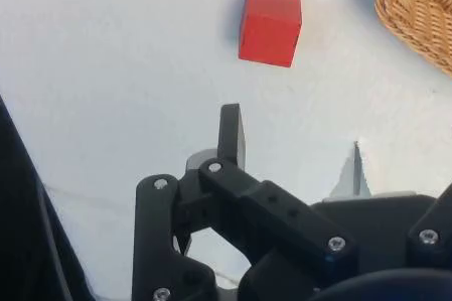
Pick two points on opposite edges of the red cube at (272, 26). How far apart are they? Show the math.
Physical size ~ 5.1 cm
Opposite edges: (242, 21), (299, 31)
Apparent size = sqrt((299 - 242)**2 + (31 - 21)**2) = 58 px
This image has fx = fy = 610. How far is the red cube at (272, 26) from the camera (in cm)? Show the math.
Depth = focal length * physical size / apparent size = 610 * 5.1 / 58 = 53.6 cm
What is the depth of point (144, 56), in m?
0.614
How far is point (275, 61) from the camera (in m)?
0.561
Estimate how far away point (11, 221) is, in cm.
120.3
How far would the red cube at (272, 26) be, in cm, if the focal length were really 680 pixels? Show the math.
Depth = focal length * physical size / apparent size = 680 * 5.1 / 58 = 59.8 cm
